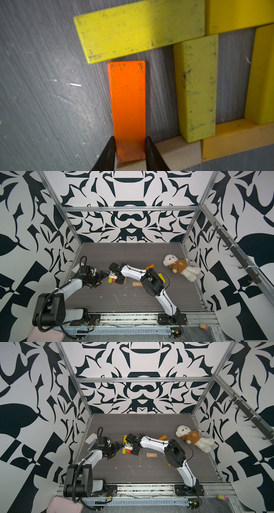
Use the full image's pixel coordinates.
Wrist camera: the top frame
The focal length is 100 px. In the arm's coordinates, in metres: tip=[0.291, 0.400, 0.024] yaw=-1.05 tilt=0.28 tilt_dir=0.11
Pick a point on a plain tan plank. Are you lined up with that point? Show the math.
Plain tan plank: at (177, 151)
Where the gripper would land: (133, 140)
Offset right in the image ≈ 0.043 m
Offset up in the image ≈ -0.009 m
Image right, in the arm's axes = (cos(yaw), sin(yaw)) = (cos(-1.05), sin(-1.05)) = (0.498, -0.867)
Image up, in the arm's axes = (-sin(yaw), cos(yaw)) = (0.867, 0.498)
Move = offset right * image right + offset up * image up = 0.043 * (0.498, -0.867) + (-0.009) * (0.867, 0.498) = (0.014, -0.042) m
New position = tip + move = (0.291, 0.400) + (0.014, -0.042) = (0.305, 0.358) m
Distance to move = sqrt(0.014^2 + (-0.042)^2) = 0.044 m
Lined up (within 0.02 m)? 0.044 >= 0.02, so no
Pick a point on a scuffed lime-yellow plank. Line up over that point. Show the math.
Scuffed lime-yellow plank: at (139, 29)
Where the gripper would land: (133, 140)
Offset right in the image ≈ 0.002 m
Offset up in the image ≈ 0.092 m
Image right, in the arm's axes = (cos(yaw), sin(yaw)) = (cos(-1.05), sin(-1.05)) = (0.498, -0.867)
Image up, in the arm's axes = (-sin(yaw), cos(yaw)) = (0.867, 0.498)
Move = offset right * image right + offset up * image up = 0.002 * (0.498, -0.867) + 0.092 * (0.867, 0.498) = (0.081, 0.044) m
New position = tip + move = (0.291, 0.400) + (0.081, 0.044) = (0.372, 0.444) m
Distance to move = sqrt(0.081^2 + 0.044^2) = 0.092 m
Lined up before moving (within 0.02 m)? 0.092 >= 0.02, so no
